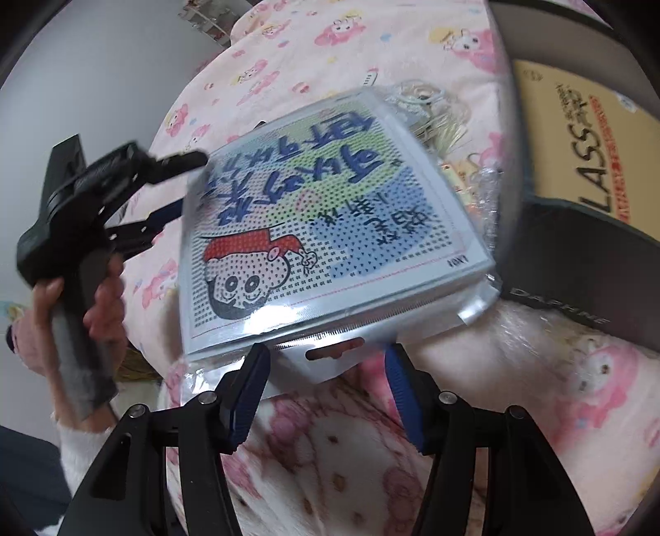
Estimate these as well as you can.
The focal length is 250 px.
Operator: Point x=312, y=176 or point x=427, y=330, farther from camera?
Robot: Point x=312, y=176
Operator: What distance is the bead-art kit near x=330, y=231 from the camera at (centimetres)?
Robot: Around 12 centimetres
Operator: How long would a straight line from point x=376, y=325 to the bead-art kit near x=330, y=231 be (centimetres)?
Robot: Around 5 centimetres
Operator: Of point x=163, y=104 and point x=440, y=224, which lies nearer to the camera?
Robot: Point x=440, y=224
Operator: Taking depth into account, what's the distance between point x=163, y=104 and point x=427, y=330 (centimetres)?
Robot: Around 210 centimetres
